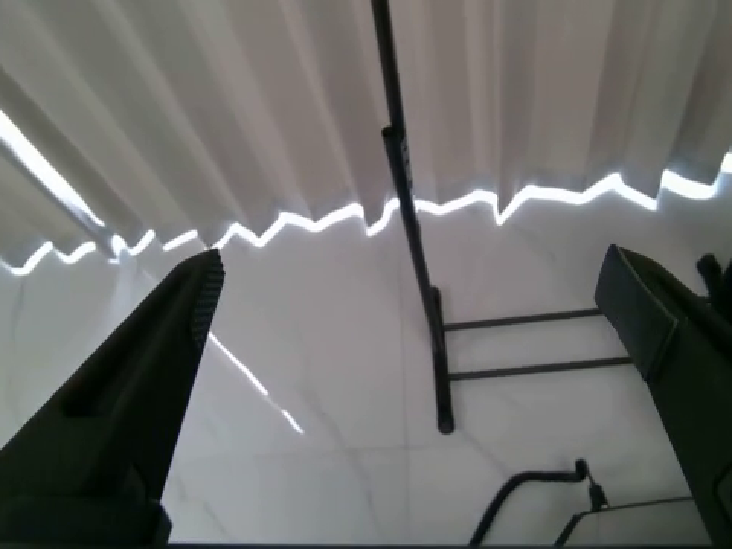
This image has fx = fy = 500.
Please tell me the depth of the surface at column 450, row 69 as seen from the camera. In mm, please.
1221 mm.

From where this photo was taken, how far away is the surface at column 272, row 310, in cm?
147.2 cm.

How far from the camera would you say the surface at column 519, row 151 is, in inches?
55.9 in.

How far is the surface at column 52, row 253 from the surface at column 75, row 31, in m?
0.931 m.

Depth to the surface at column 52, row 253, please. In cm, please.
175.5 cm.

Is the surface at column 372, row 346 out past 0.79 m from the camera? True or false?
True.

